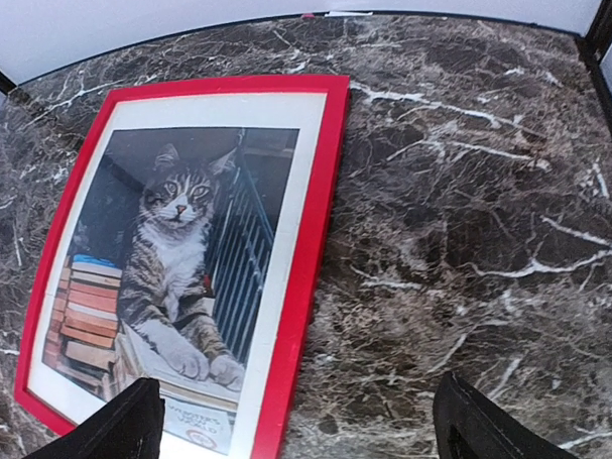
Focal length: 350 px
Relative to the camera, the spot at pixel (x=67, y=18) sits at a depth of 42.6 cm.
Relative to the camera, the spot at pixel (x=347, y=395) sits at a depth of 25.2 cm.
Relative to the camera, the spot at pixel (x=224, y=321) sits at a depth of 28.0 cm.
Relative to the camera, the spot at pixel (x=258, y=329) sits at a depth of 27.2 cm.
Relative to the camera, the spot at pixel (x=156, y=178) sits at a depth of 34.5 cm.
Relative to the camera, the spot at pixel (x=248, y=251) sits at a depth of 29.6 cm.
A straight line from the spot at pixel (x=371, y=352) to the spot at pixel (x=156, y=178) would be 27.5 cm long.
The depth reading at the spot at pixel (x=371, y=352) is 26.0 cm.
